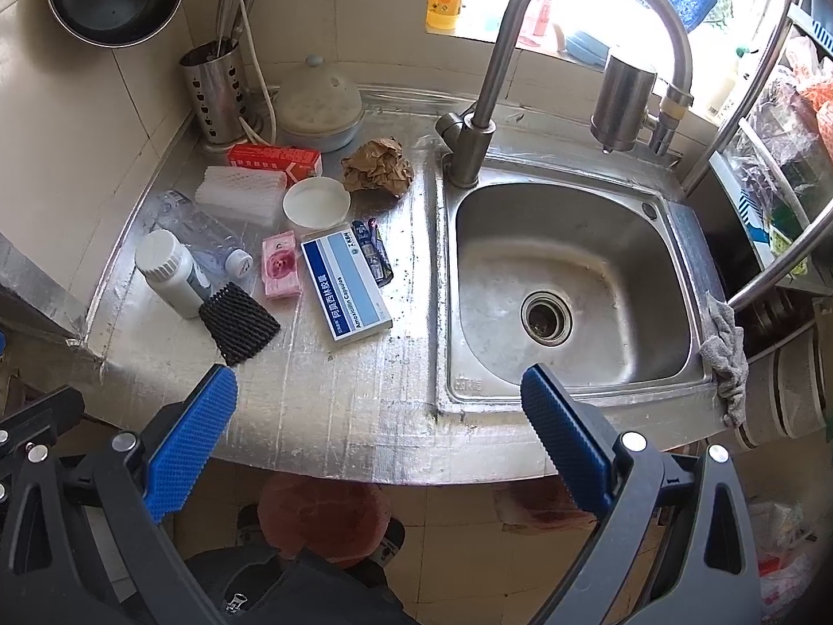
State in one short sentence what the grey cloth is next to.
The grey cloth is next to the sink, at the edge of the counter.
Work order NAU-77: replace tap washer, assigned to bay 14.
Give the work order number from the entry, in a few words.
NAU-77
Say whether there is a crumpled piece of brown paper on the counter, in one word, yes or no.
Yes
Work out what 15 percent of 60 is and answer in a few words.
It is 9.
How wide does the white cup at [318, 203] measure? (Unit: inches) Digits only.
3.6
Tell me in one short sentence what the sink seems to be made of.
The sink seems to be made of stainless steel.
